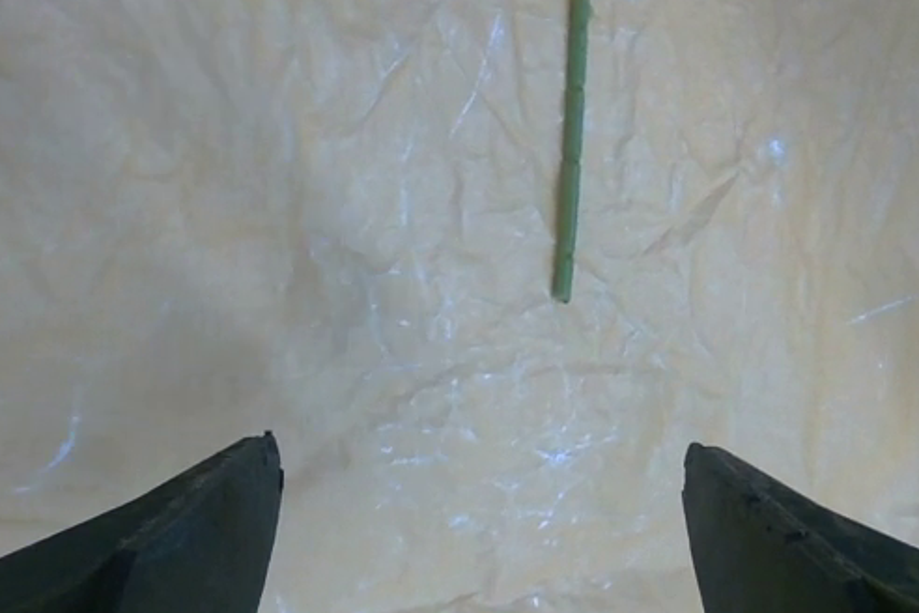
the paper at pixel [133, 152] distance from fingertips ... 128 millimetres
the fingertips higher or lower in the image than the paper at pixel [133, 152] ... lower
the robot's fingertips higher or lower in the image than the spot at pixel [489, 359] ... lower
